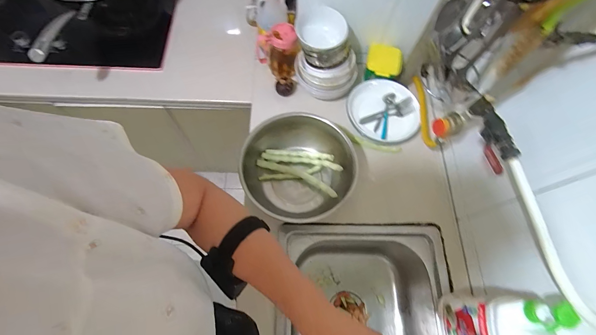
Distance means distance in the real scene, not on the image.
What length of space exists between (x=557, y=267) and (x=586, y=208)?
0.330 ft

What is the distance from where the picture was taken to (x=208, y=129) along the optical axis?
3.605 feet

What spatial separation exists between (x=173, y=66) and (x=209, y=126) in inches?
10.81

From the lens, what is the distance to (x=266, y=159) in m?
0.730

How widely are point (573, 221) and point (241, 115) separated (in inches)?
37.71

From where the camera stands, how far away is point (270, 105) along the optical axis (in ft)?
3.106

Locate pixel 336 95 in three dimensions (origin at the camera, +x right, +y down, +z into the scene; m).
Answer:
(0.110, -0.205, 0.792)

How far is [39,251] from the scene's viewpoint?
17.2 cm

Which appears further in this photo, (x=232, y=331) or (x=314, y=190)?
(x=314, y=190)

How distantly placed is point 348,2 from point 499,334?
0.796m

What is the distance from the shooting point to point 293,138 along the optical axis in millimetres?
751

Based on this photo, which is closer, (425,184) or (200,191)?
(200,191)

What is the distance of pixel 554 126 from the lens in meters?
0.475

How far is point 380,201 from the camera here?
791mm

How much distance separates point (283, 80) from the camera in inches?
31.25

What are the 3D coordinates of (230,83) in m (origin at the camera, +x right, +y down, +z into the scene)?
(-0.219, -0.272, 0.905)

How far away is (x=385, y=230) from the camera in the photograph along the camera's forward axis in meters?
0.692

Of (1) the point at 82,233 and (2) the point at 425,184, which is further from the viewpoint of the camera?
(2) the point at 425,184

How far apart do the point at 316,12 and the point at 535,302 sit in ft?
2.446

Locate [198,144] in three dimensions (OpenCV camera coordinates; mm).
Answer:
(-407, -94, 1146)

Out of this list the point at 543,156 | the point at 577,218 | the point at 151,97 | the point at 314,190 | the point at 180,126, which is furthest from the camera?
the point at 180,126

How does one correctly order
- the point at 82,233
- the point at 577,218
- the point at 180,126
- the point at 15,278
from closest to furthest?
the point at 15,278, the point at 82,233, the point at 577,218, the point at 180,126

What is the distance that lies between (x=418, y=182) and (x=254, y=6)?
2.296 feet
